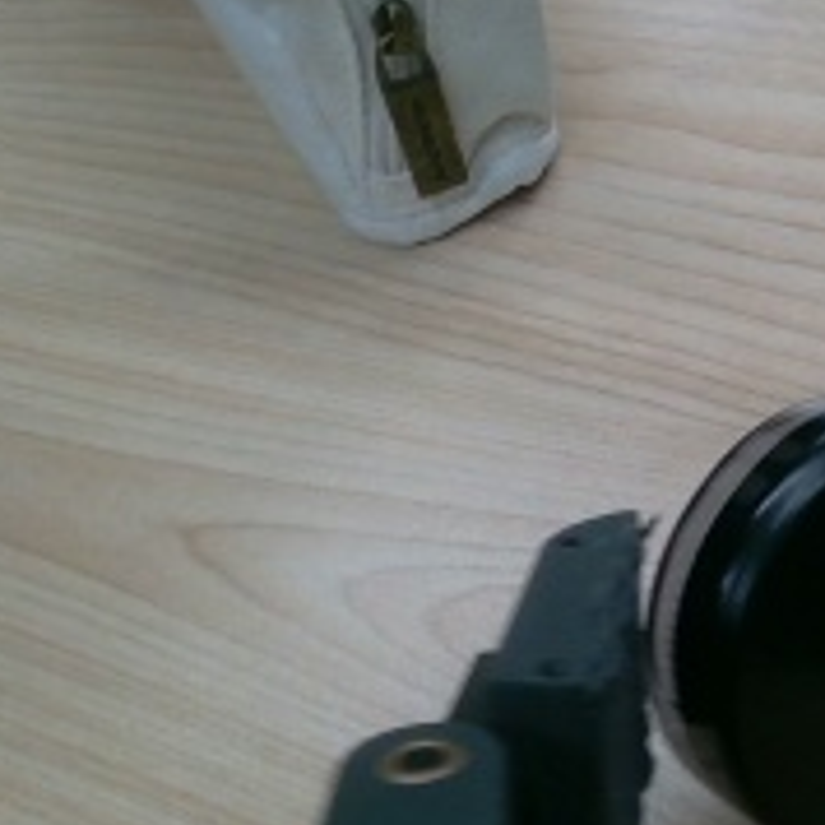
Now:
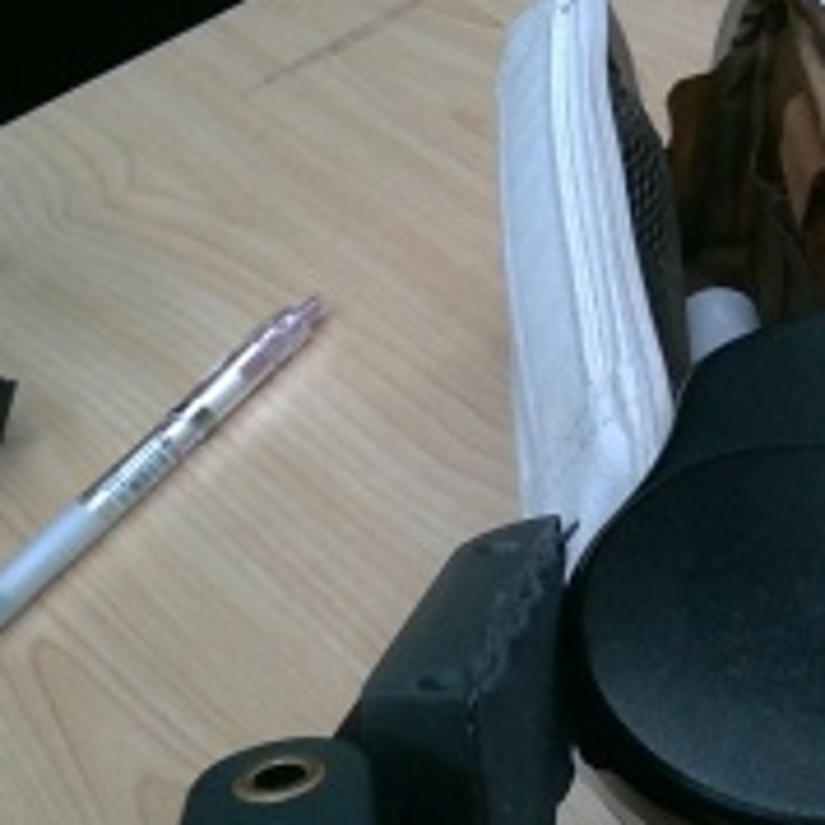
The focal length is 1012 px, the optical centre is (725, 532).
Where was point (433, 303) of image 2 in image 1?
out of view
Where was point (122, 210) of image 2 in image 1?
out of view
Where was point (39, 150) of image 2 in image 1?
out of view
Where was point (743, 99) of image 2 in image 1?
out of view
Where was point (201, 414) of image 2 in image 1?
out of view
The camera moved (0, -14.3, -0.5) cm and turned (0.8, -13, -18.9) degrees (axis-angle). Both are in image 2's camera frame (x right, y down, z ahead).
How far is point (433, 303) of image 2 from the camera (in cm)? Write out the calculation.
In image 1: out of view, so can't triangulate
Depth by eye ≈ 32.6 cm
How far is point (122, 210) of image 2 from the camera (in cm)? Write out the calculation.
In image 1: out of view, so can't triangulate
Depth by eye ≈ 37.5 cm
